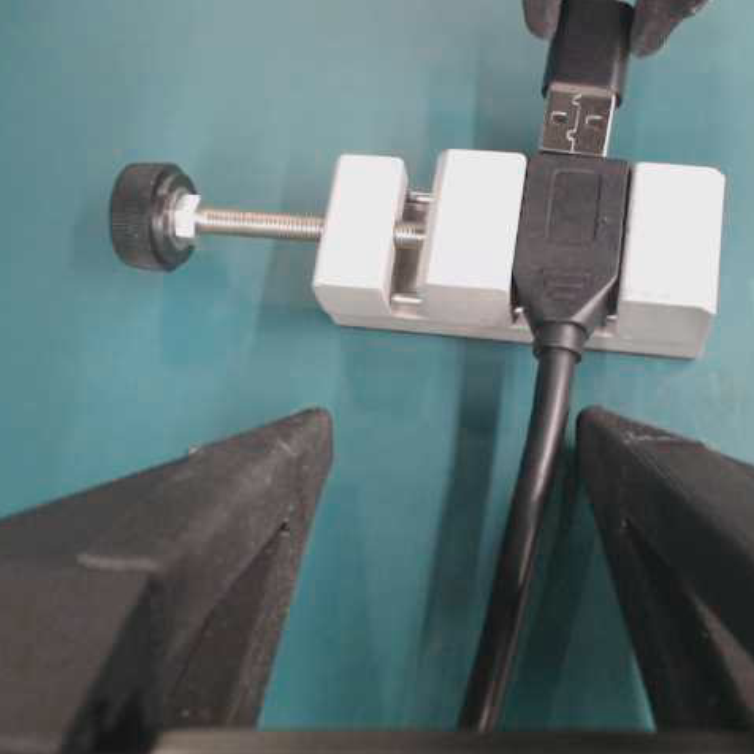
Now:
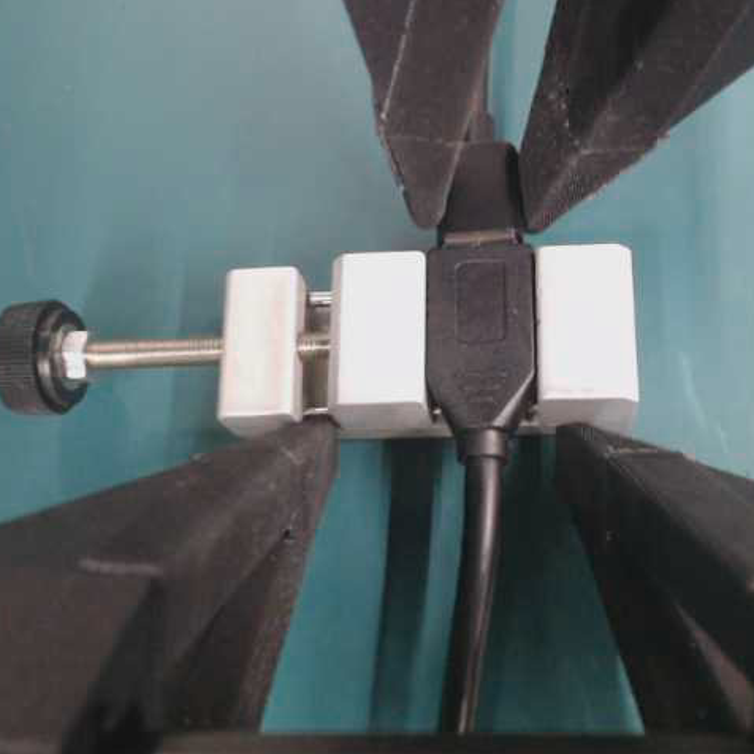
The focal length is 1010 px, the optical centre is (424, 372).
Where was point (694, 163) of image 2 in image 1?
out of view
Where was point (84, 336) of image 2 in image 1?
[197, 200]
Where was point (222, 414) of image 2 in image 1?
[316, 283]
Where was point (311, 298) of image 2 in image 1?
[410, 193]
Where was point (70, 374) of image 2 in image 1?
[180, 233]
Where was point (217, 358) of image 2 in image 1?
[318, 235]
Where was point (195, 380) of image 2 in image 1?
[294, 254]
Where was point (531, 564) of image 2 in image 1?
on the gripper
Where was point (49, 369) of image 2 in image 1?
[162, 226]
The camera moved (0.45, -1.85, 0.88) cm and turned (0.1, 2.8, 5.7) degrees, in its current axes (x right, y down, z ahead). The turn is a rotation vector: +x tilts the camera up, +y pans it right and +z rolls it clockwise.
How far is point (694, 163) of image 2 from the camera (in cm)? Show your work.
Match in image 1: out of view, so can't triangulate
Estimated depth ≈ 17.9 cm
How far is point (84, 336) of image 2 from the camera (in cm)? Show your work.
Match in image 1: (197, 200)
Lens distortion: small
Without the rotation = (197, 200) rotated by (-0.1, -2.8, -5.7) degrees = (129, 226)
Disparity in y = 226 − 336 = -110 px
Pixels from centre = 226 − 372 = -146 px
Depth = (focal length × move down − pixels from centre × move ahead) ÷ disparity = (1010 × (-1.85) − (-146) × 0.88) ÷ (-110) = (-1868.5 − (-128.48)) ÷ (-110) = -1740.02 ÷ (-110) = 15.8 cm
